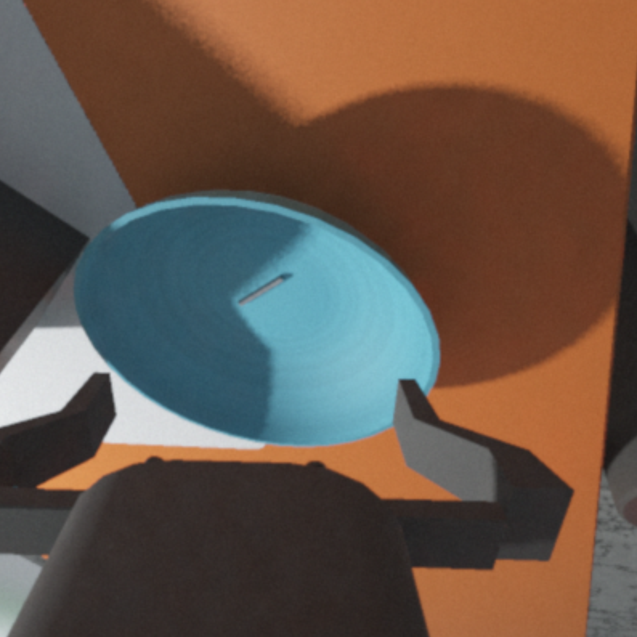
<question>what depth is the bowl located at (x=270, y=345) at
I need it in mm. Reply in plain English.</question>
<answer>The depth of the bowl located at (x=270, y=345) is 289 millimetres.</answer>
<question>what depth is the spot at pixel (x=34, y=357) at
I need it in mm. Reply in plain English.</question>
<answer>The depth of the spot at pixel (x=34, y=357) is 347 millimetres.</answer>
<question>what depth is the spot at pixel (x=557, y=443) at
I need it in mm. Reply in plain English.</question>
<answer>The depth of the spot at pixel (x=557, y=443) is 333 millimetres.</answer>
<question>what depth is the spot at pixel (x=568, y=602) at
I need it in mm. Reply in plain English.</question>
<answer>The depth of the spot at pixel (x=568, y=602) is 554 millimetres.</answer>
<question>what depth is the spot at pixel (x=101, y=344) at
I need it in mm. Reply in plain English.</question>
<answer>The depth of the spot at pixel (x=101, y=344) is 244 millimetres.</answer>
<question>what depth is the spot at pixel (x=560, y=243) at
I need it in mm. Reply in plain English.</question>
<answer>The depth of the spot at pixel (x=560, y=243) is 217 millimetres.</answer>
